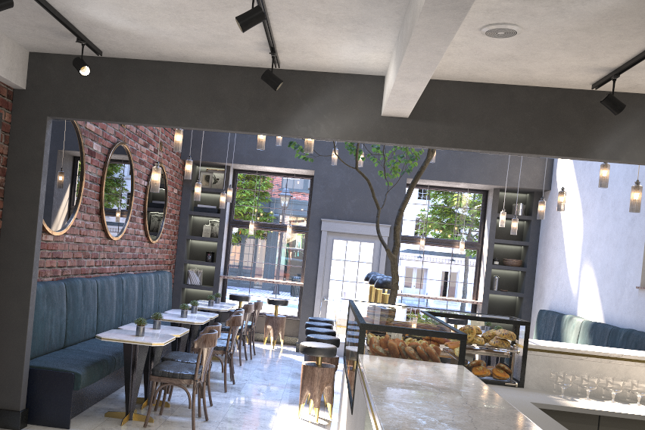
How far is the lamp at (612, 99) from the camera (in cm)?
440.4
